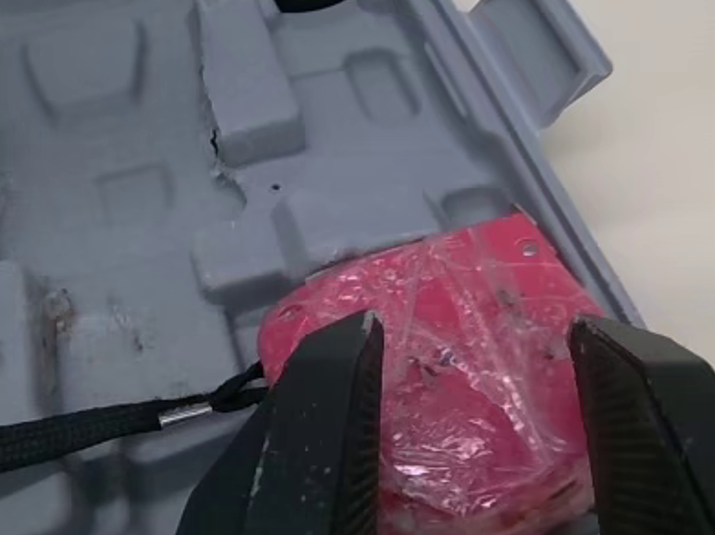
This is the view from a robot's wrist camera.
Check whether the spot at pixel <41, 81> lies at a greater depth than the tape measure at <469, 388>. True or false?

True.

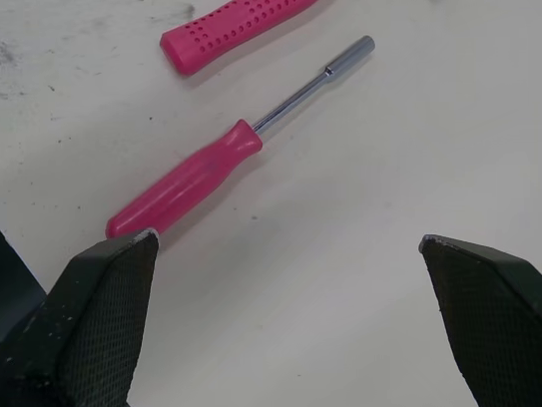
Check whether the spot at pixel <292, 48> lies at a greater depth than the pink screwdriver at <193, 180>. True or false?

True.

